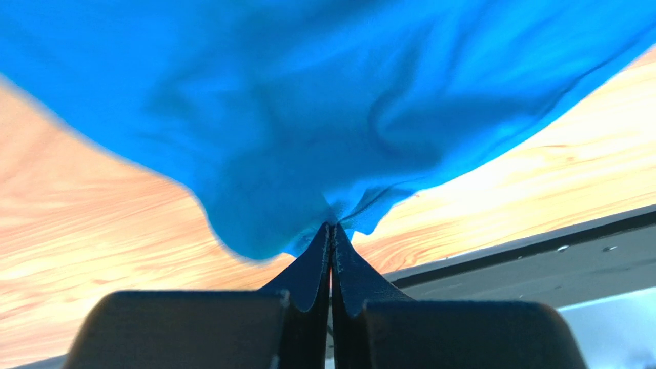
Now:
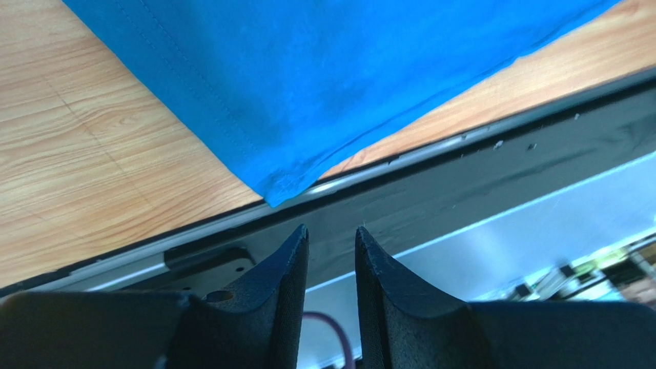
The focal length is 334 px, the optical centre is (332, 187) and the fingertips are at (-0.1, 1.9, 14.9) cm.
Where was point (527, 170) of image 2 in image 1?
[607, 268]
